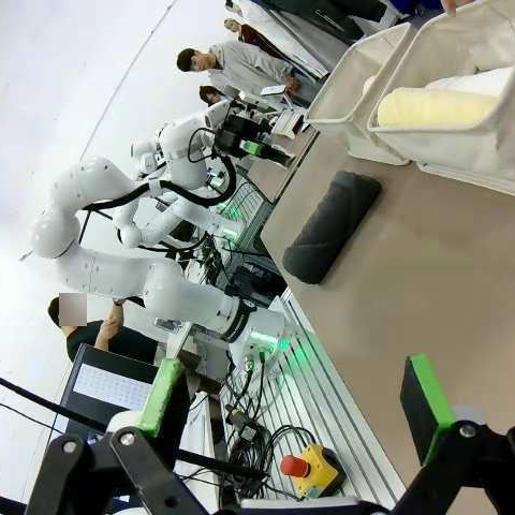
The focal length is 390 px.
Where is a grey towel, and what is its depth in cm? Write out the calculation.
Position in the image: (333, 225)
Edges: (296, 277), (364, 175)
Apparent size = sqrt((364 - 296)^2 + (277 - 175)^2) = 123 px
Real size ≈ 21.3 cm
Distance from the camera = focal length * real size / apparent size = 390 * 21.3 / 123 = 67.5 cm
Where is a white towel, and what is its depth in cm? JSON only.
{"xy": [475, 81], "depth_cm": 42.4}
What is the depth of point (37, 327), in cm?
323.6
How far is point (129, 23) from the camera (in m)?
4.102
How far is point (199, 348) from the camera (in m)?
2.317
